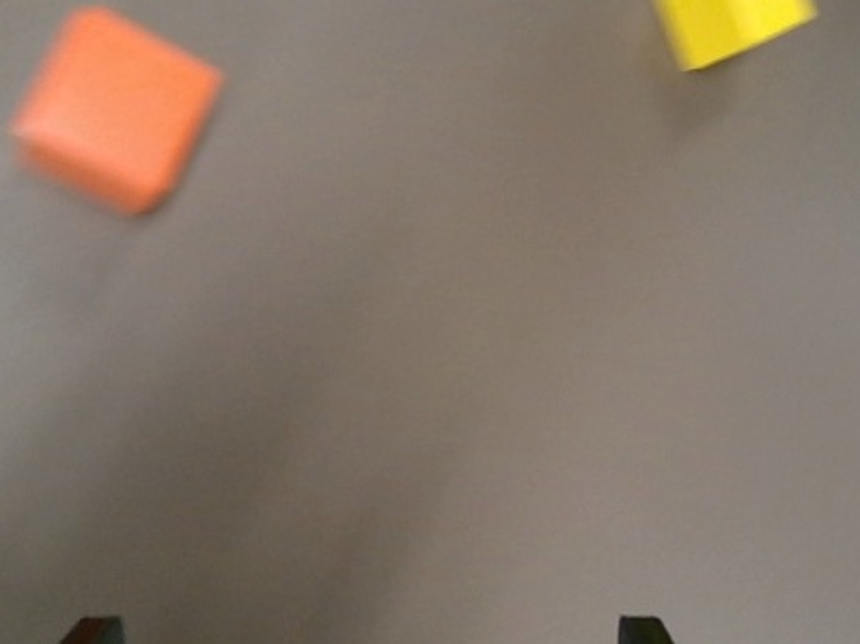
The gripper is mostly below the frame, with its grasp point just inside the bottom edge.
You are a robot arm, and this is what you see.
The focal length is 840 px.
Looking at the wrist camera feed, what's the up/down separation between the block @ (111,115) and the gripper's pointing line?
Answer:
Should be 4.7 inches up.
Lateral offset direction of the block @ (111,115) relative to the TCP: left or right?
Answer:
Left, as far as I can tell.
How far to go forward till I'm level with the block @ (111,115)?
Answer:
5.1 inches.
